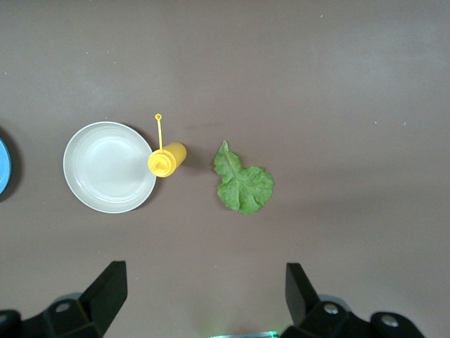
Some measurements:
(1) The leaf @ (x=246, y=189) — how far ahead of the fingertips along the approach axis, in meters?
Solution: Approx. 0.437 m.
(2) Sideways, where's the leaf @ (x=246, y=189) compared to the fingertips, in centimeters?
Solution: 5.9 cm right.
